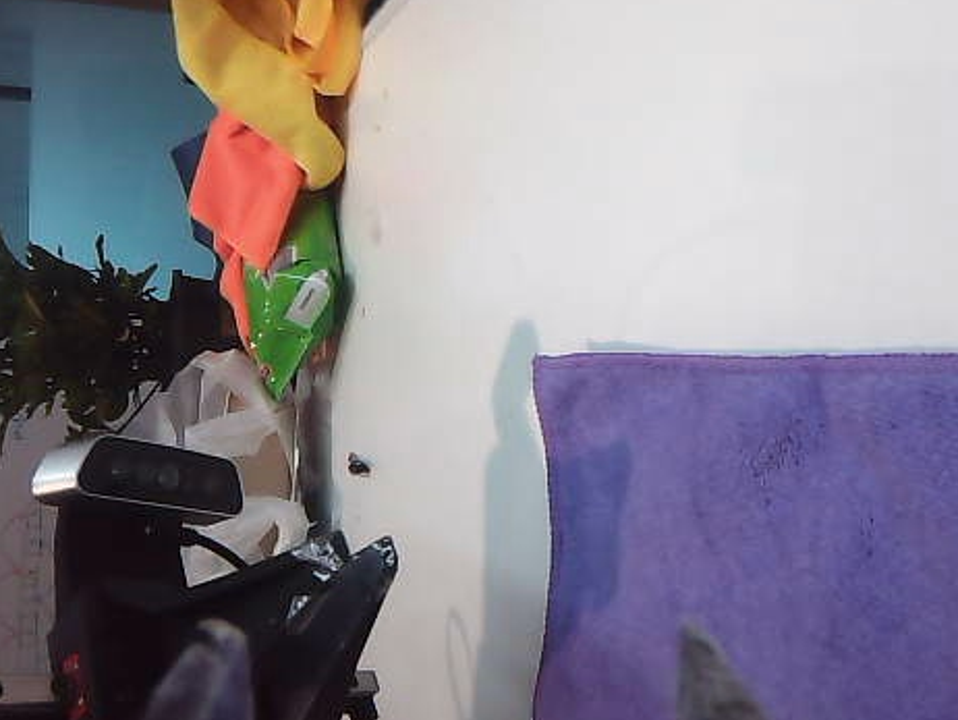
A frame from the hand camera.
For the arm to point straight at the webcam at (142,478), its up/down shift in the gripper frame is 164 millimeters down.
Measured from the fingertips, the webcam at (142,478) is 289 millimeters away.
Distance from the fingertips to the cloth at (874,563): 157 millimeters.
